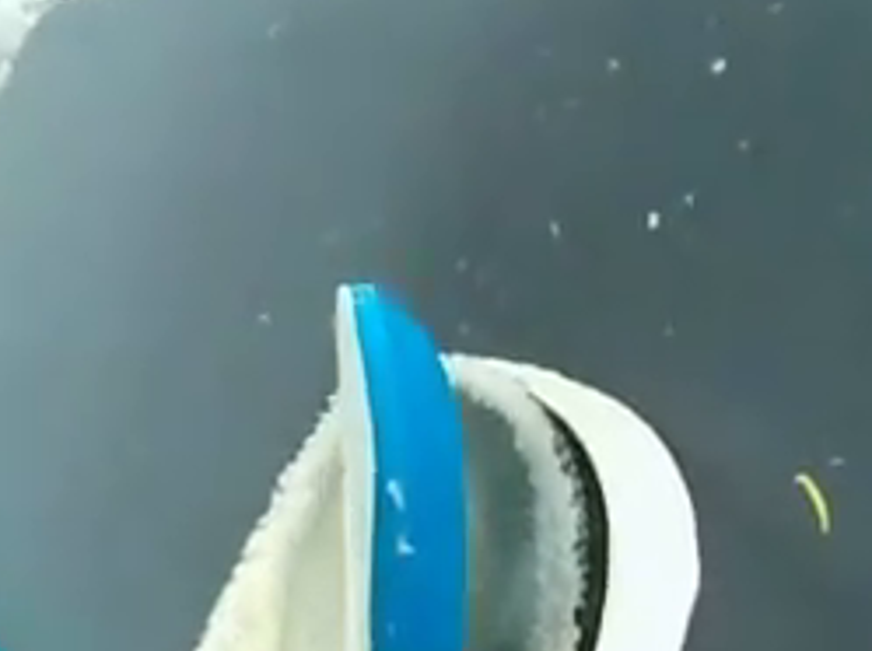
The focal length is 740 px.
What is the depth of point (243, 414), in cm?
24.3
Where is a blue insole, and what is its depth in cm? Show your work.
Location: (404, 575)
Endpoints: (364, 616), (469, 610)
Size in pixels = sqrt((469 - 364)^2 + (616 - 610)^2) = 105 px
True size: about 1.4 cm
Distance = focal length * true size / size in pixels = 740 * 1.4 / 105 = 9.9 cm
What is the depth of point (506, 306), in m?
0.182
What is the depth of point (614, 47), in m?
0.167
